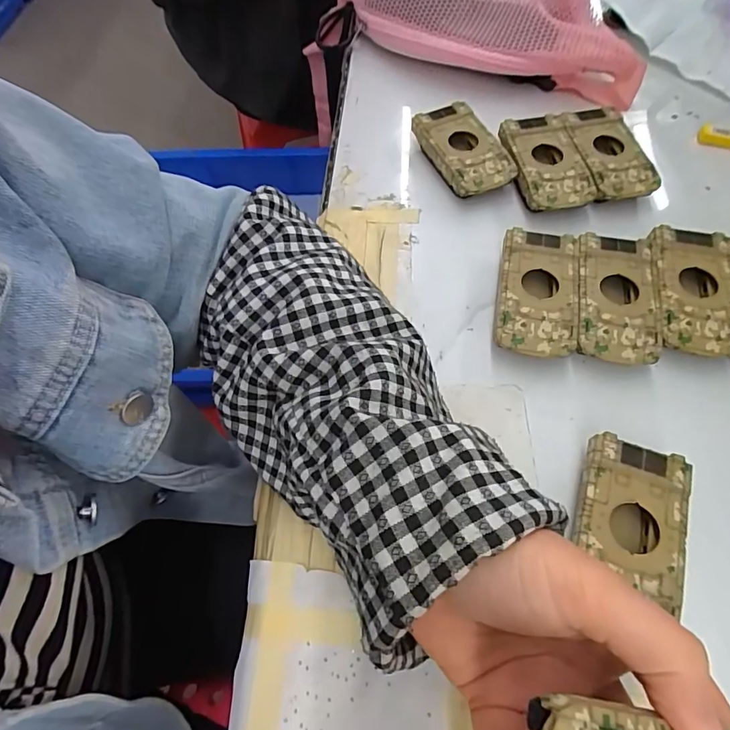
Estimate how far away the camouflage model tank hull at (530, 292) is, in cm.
31.0
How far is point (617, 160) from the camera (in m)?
0.354
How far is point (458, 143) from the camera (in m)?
0.364
